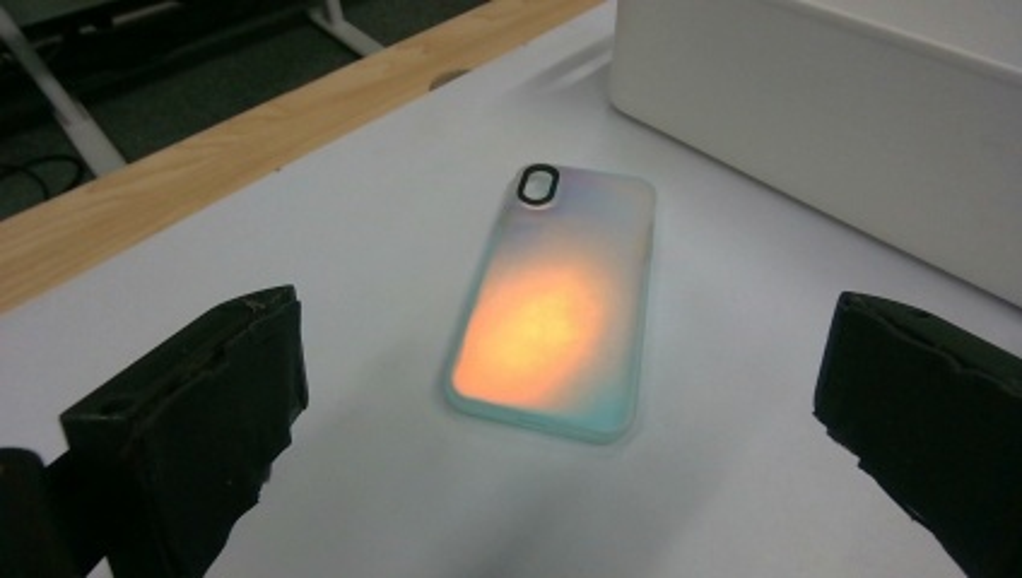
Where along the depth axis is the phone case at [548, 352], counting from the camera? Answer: The camera is 21.7 centimetres from the phone case at [548, 352].
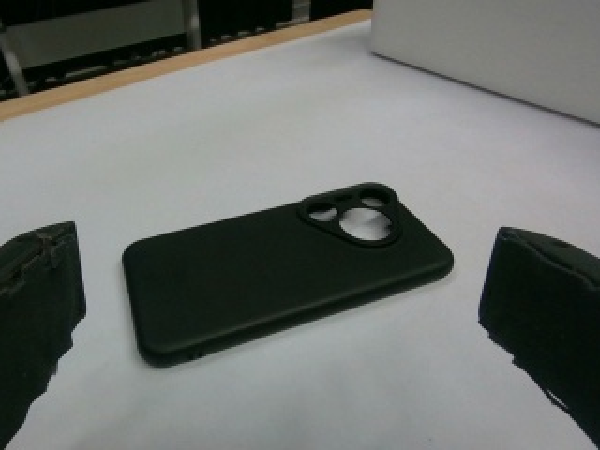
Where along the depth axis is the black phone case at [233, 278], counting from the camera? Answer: The camera is 19.8 centimetres from the black phone case at [233, 278].
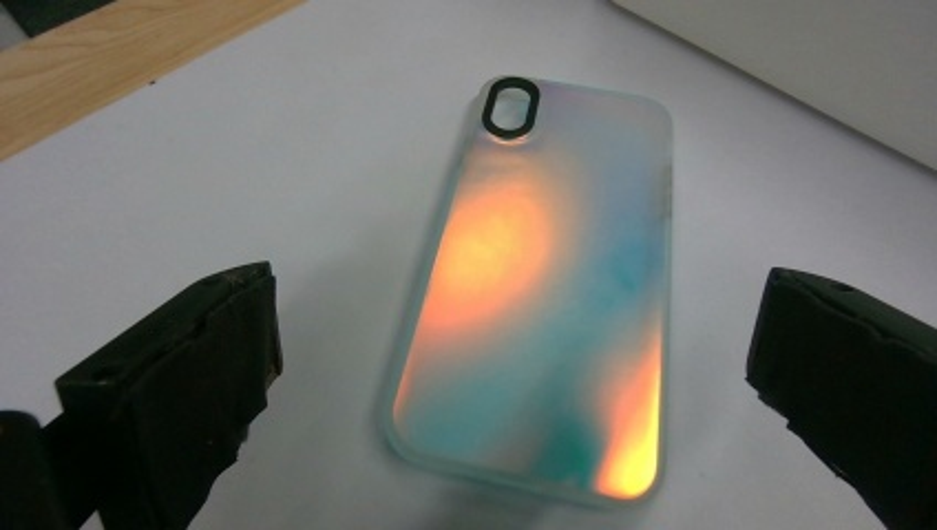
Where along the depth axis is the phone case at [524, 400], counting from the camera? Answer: The camera is 13.7 centimetres from the phone case at [524, 400].
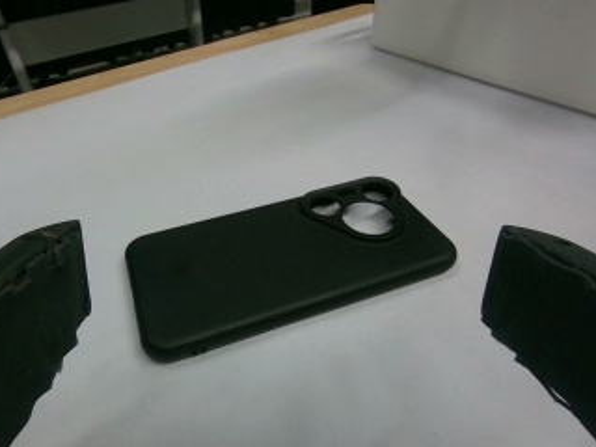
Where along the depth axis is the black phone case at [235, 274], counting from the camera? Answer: The camera is 19.5 centimetres from the black phone case at [235, 274].
